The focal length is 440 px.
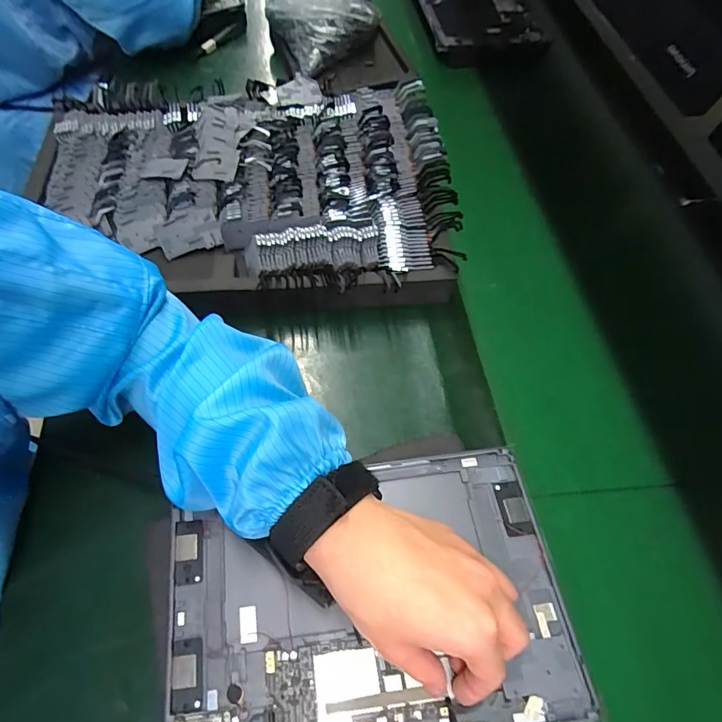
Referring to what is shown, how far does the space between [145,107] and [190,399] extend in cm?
43.3

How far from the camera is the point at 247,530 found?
0.780 ft

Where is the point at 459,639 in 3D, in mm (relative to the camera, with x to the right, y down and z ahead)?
(46, 134, 213)

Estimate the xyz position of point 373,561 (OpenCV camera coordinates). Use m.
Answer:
(0.005, 0.102, 0.221)

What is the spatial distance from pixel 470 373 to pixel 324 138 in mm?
302

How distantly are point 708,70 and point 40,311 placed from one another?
2.441 feet

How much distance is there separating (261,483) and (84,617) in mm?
205

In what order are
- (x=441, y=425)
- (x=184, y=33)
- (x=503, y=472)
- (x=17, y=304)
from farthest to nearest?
(x=184, y=33), (x=441, y=425), (x=503, y=472), (x=17, y=304)

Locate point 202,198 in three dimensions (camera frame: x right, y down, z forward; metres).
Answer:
(-0.164, -0.166, 0.436)

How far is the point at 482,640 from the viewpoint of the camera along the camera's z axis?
0.700ft

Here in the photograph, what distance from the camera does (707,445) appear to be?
614mm

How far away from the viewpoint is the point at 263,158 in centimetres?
46.3

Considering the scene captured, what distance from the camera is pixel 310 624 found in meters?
0.283

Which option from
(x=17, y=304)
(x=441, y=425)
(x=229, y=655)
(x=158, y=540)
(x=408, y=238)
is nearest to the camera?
(x=17, y=304)

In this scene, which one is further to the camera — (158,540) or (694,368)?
(694,368)

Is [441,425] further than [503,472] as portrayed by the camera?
Yes

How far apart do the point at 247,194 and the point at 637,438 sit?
0.427 meters

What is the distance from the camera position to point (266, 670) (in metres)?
0.265

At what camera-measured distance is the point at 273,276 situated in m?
0.399

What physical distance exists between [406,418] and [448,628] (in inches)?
7.34

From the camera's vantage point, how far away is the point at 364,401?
39.0 cm

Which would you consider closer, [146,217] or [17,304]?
[17,304]

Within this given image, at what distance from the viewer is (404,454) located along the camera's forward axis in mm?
340
